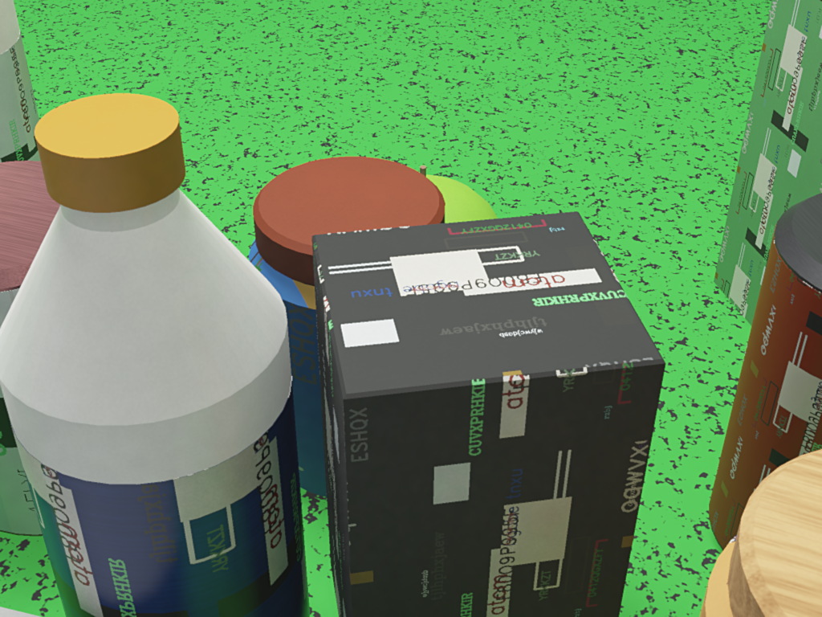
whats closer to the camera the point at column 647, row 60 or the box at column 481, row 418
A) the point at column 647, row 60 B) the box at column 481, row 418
B
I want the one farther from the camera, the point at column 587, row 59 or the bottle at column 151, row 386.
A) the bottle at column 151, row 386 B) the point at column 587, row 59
B
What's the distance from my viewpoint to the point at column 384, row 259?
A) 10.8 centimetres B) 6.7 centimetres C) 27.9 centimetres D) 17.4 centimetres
C
